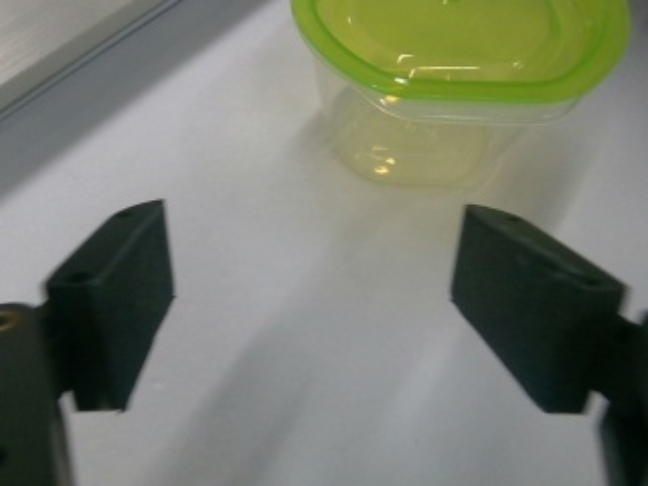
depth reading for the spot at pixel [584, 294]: 7.5 centimeters
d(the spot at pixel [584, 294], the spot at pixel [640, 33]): 23.6 centimeters
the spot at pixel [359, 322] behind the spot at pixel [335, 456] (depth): 2.2 centimeters
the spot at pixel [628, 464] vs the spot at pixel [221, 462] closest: The spot at pixel [628, 464]
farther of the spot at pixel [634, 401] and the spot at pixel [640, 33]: The spot at pixel [640, 33]
